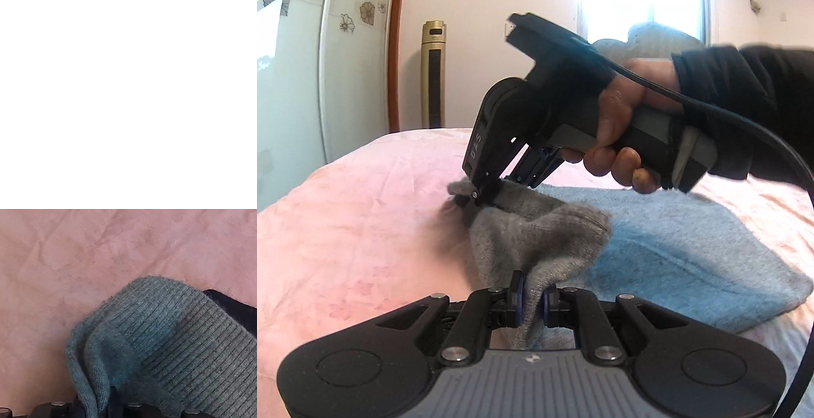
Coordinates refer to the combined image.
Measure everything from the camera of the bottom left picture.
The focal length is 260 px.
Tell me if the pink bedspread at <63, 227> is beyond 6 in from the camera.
yes
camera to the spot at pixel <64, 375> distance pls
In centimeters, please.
18.1 cm
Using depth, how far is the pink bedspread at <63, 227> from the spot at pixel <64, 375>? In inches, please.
5.9 in
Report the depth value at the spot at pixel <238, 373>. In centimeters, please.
13.1 cm
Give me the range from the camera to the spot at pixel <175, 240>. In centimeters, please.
22.2 cm
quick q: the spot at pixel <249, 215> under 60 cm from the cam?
yes
